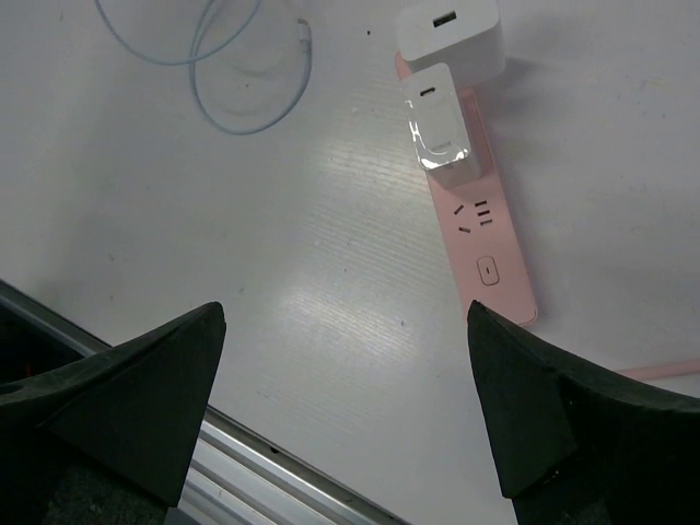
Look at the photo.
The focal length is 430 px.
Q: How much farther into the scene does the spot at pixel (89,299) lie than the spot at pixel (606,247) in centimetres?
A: 17.9 cm
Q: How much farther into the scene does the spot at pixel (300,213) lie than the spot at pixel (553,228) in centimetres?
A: 7.2 cm
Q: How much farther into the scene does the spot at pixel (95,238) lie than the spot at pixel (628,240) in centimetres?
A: 18.1 cm
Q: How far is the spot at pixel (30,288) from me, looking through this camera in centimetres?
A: 48.7 cm
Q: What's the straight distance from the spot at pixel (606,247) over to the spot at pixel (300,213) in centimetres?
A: 22.4 cm
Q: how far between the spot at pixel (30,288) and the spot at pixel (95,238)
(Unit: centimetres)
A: 12.1 cm
